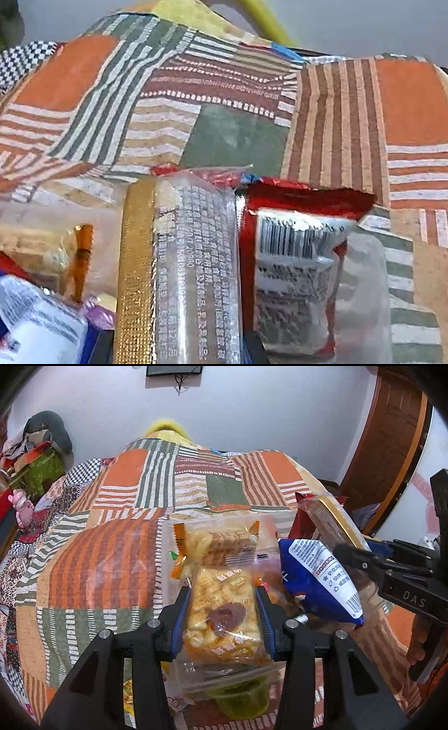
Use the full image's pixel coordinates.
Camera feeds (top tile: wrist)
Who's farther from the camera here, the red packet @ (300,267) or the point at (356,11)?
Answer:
The point at (356,11)
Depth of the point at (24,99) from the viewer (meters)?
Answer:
Around 0.533 meters
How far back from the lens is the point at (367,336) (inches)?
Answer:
Around 7.8 inches
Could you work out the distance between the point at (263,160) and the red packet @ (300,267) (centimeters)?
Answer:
Around 29.2 centimeters
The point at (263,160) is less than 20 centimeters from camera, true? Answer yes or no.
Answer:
No
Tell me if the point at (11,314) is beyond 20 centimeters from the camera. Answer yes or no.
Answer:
No
